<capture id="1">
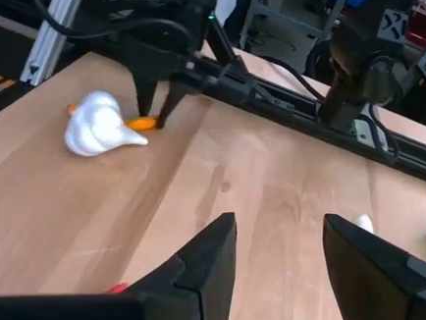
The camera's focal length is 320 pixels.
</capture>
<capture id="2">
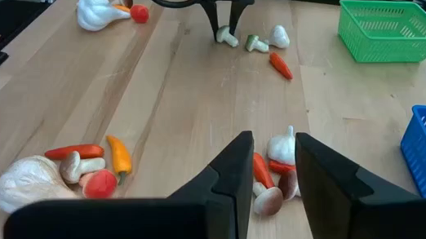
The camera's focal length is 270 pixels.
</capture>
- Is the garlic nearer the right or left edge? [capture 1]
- left
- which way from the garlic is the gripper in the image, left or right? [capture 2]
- left
